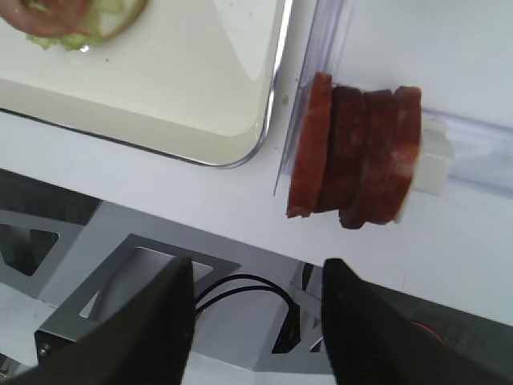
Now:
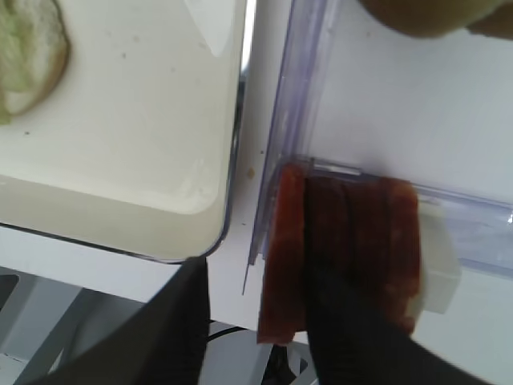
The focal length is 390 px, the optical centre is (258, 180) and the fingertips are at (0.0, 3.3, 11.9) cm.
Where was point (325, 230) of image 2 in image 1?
[348, 114]
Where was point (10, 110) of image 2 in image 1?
[101, 32]
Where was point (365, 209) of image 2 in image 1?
[380, 100]
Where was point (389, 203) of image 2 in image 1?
[399, 96]
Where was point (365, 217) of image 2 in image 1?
[379, 105]
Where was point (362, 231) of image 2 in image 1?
[376, 114]
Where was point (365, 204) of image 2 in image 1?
[379, 97]
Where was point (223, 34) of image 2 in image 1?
out of view
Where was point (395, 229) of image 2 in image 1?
[402, 111]
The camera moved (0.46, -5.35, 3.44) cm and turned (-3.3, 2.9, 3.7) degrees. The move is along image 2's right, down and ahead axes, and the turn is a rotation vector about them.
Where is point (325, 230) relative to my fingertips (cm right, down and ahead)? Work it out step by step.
In image 1: (348, 114)
Lens distortion: small
Corrected for the turn = (348, 114) rotated by (3.3, -2.9, -3.7) degrees = (323, 86)
Parallax in y = 86 - 230 = -144 px
Pixels from centre = 86 - 180 = -94 px
Depth = (focal length * move down - pixels from centre * move ahead) / parallax = (390 * (-5.35) - (-94) * 3.44) / (-144) = (-2086.5 - (-323.36)) / (-144) = -1763.14 / (-144) = 12.2 cm
Right of the camera = (x - centre x) * depth / focal length = (325 - 258) * 12.2 / 390 = 2.1 cm
Down from the camera = (y - centre y) * depth / focal length = (230 - 180) * 12.2 / 390 = 1.6 cm
From the fingertips = (right, down, depth) - fingertips = (2.1, 1.6, 12.2) - (0.0, 3.3, 11.9) = (2.1, -1.7, 0.3) cm
Between the fingers? maybe
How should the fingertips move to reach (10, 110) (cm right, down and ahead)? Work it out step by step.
In image 1: (101, 32)
Lens distortion: small
Corrected for the turn = (101, 32) rotated by (3.3, -2.9, -3.7) degrees = (63, 14)
Parallax in y = 14 - 110 = -96 px
Pixels from centre = 14 - 180 = -166 px
Depth = (focal length * move down - pixels from centre * move ahead) / parallax = (390 * (-5.35) - (-166) * 3.44) / (-96) = (-2086.5 - (-571.04)) / (-96) = -1515.46 / (-96) = 15.8 cm
Right of the camera: about -9.9 cm
Down from the camera: about -2.8 cm
From the fingertips = (right, down, depth) - fingertips = (-9.9, -2.8, 15.8) - (0.0, 3.3, 11.9) = (-9.9, -6.1, 3.9) cm
Between the fingers? no
